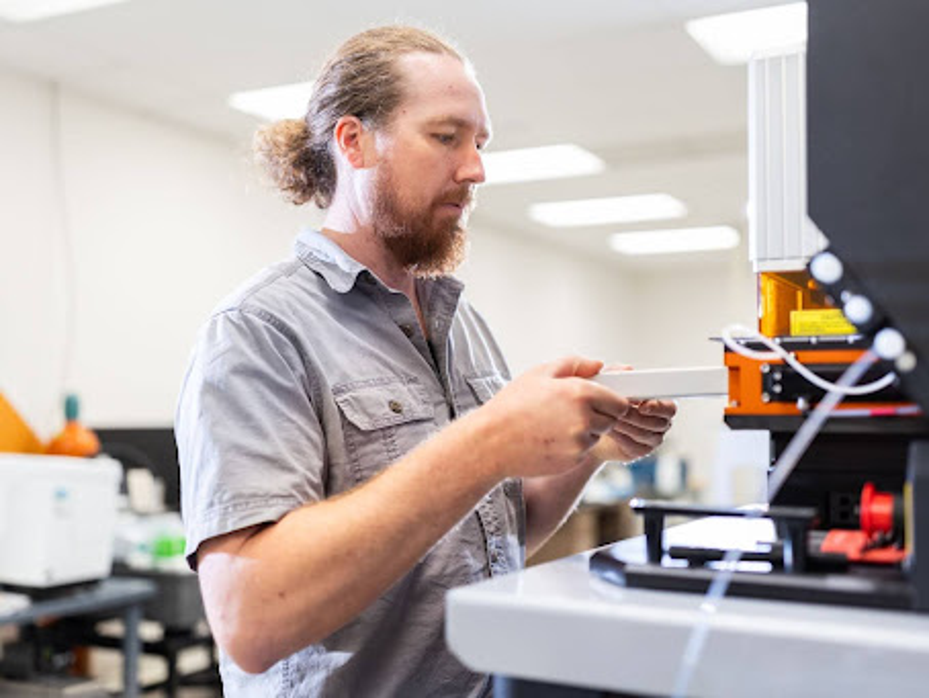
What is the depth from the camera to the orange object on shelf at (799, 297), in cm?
72.0
